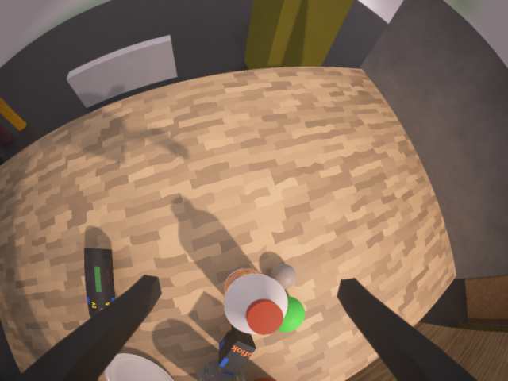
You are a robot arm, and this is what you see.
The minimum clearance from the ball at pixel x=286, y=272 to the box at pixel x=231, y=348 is 83 mm.
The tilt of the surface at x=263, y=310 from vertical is 90 degrees.
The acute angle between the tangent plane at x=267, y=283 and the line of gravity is 33 degrees.
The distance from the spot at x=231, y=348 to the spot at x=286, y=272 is 130 mm.
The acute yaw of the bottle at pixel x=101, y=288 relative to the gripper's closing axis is 84 degrees.
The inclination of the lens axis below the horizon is 70 degrees.
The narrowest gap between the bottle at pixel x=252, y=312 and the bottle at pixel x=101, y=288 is 178 mm.
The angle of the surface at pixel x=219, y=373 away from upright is 0 degrees.
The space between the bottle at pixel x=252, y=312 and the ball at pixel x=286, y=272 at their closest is 5 mm.
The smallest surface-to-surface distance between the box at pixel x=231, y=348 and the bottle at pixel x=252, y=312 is 25 mm.
